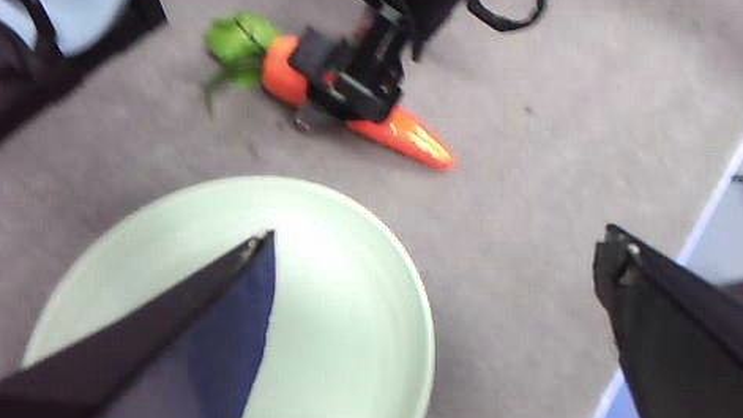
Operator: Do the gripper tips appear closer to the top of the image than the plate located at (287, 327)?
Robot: Yes.
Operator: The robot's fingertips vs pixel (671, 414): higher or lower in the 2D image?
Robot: In the 2D image, the robot's fingertips appear higher than pixel (671, 414).
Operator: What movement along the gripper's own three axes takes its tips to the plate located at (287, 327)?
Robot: To bring the fingertips to the plate located at (287, 327), the gripper must move 8.1 centimeters to the left, 17.4 centimeters down and 20.4 centimeters forward.
